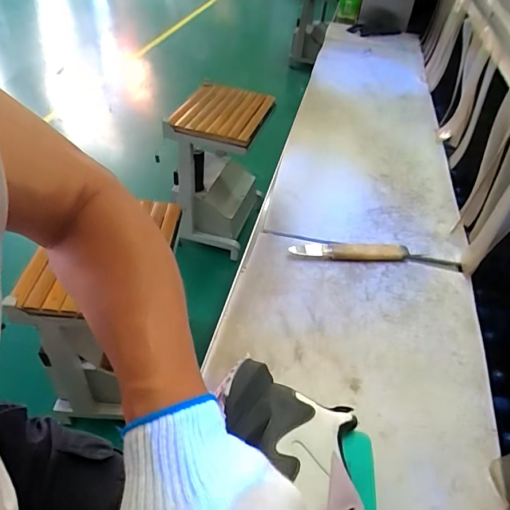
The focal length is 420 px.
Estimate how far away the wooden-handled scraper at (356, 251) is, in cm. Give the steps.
Edges: (288, 251), (409, 253)
True size: about 16.7 cm
Size in pixels = sqrt((409 - 288)^2 + (253 - 251)^2) = 121 px
Distance from the camera = focal length * true size / size in pixels = 420 * 16.7 / 121 = 58.0 cm
